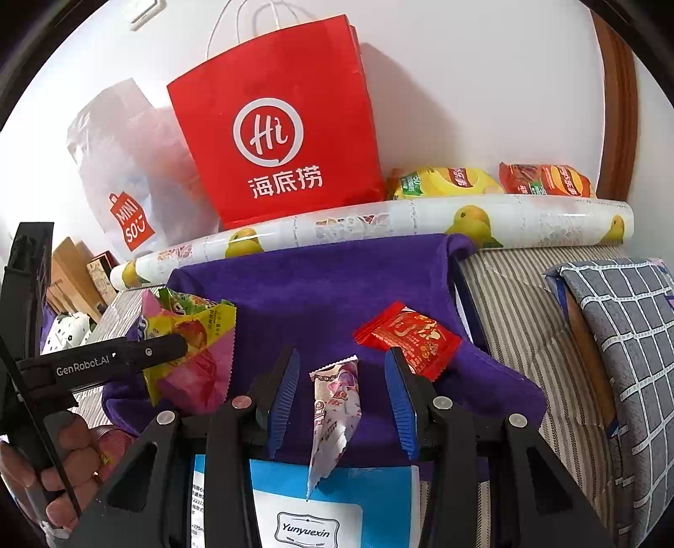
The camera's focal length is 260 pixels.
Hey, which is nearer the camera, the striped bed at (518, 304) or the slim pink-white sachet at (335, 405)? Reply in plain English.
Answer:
The striped bed at (518, 304) and the slim pink-white sachet at (335, 405) differ in depth, and the closer of them is the slim pink-white sachet.
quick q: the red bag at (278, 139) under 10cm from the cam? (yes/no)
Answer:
No
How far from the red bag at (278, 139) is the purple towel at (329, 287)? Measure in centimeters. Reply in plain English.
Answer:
The vector from the purple towel at (329, 287) to the red bag at (278, 139) has a length of 17.1cm.
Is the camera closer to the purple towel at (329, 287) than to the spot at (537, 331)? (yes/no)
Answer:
No
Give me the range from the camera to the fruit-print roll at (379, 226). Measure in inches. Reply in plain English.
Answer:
Measured from the camera, the fruit-print roll at (379, 226) is 9.8in away.
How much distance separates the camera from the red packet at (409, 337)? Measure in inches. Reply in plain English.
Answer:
Relative to the camera, the red packet at (409, 337) sits at a depth of 6.8in.
